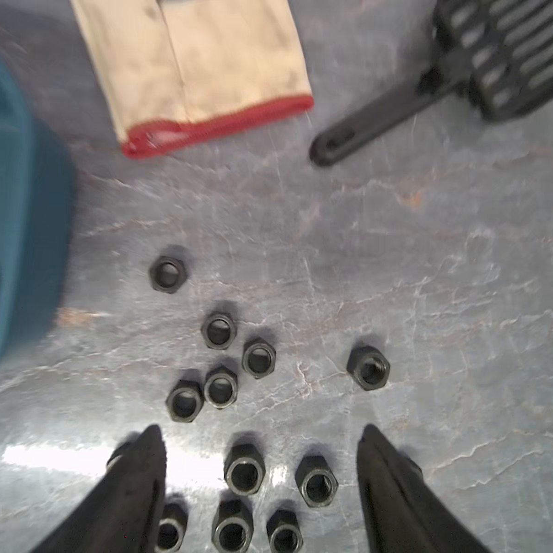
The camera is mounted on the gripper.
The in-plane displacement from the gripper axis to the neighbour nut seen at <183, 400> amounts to 1.8 inches to the left and 2.7 inches down.
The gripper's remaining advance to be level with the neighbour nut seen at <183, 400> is 3.1 inches.
